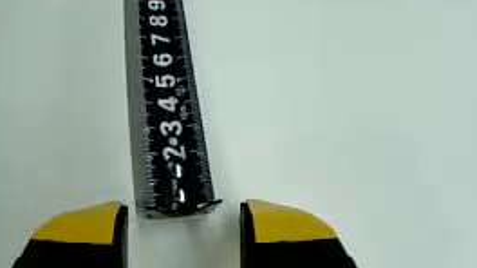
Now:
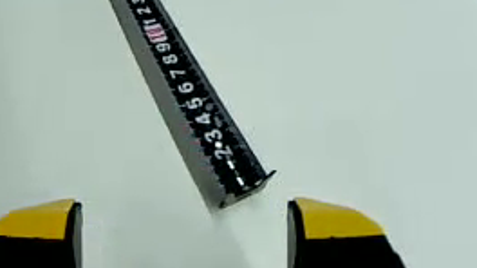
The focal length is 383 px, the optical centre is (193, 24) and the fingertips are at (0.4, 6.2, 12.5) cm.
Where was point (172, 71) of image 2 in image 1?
[154, 36]
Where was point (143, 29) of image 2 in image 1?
out of view
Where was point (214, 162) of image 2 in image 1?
[157, 161]
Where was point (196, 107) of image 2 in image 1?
[164, 87]
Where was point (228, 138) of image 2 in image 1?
[187, 137]
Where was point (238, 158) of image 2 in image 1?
[189, 166]
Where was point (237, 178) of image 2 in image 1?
[179, 191]
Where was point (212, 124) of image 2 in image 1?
[176, 113]
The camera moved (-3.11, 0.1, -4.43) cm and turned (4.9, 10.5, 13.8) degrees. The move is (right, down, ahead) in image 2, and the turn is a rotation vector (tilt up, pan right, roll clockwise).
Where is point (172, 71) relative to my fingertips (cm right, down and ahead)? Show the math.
Match in image 1: (154, 36)
Lens distortion: small
With the camera's turn undone = (154, 36) rotated by (-4.9, -10.5, -13.8) degrees = (89, 88)
Parallax in x = 89 - 172 = -83 px
Pixels from centre = 89 - 193 = -104 px
Depth = (focal length * move right - pixels from centre * move ahead) / parallax = (383 * (-3.11) - (-104) * (-4.43)) / (-83) = (-1191.13 - 460.72) / (-83) = -1651.85 / (-83) = 19.9 cm
Right of the camera = (x - centre x) * depth / focal length = (172 - 193) * 19.9 / 383 = -1.1 cm
Down from the camera = (y - centre y) * depth / focal length = (71 - 24) * 19.9 / 383 = 2.4 cm
Offset = (right, down, depth) - fingertips = (-1.1, 2.4, 19.9) - (0.4, 6.2, 12.5) = (-1.5, -3.8, 7.4) cm
Between the fingers? no
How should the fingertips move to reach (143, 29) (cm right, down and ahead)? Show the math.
Match in image 1: out of view, so can't triangulate
Depth ≈ 21.9 cm
Right of the camera = (x - centre x) * depth / focal length = (143 - 193) * 21.9 / 383 = -2.9 cm
Down from the camera = (y - centre y) * depth / focal length = (29 - 24) * 21.9 / 383 = 0.3 cm
Offset = (right, down, depth) - fingertips = (-2.9, 0.3, 21.9) - (0.4, 6.2, 12.5) = (-3.3, -5.9, 9.4) cm
Between the fingers? no
